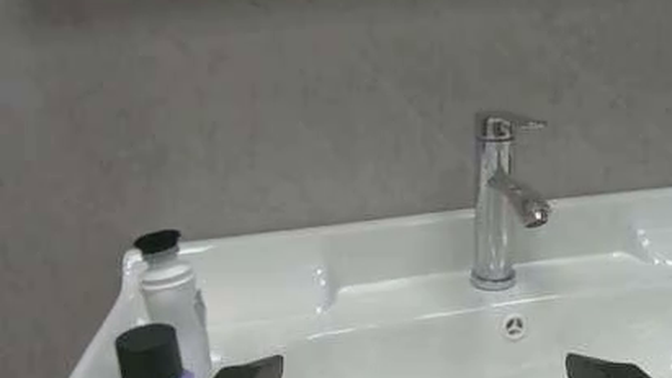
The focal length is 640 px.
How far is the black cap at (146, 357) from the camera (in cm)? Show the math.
True span ≈ 3.1 cm
Endpoints: (120, 363), (179, 351)
Apparent span = √((179 − 120)² + (363 − 351)²) = 60 px
Depth = focal length × true span ÷ apparent span = 640 × 3.1 ÷ 60 = 33.1 cm
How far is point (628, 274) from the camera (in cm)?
72.2
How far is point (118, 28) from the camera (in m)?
0.631
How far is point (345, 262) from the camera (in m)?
0.712
